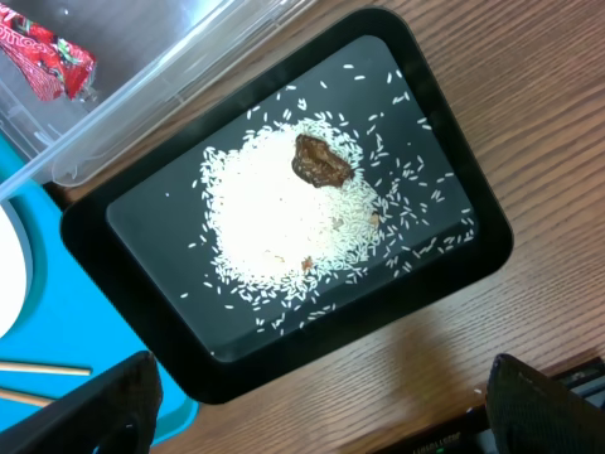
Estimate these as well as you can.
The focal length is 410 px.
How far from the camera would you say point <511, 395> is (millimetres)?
roughly 81 millimetres
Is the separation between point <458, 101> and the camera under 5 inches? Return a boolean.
false
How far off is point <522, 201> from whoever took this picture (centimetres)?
roughly 28.9 centimetres
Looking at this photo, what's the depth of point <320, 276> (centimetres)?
roughly 32.3 centimetres
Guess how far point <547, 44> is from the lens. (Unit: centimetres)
roughly 25.6 centimetres
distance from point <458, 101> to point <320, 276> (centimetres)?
roughly 16.3 centimetres
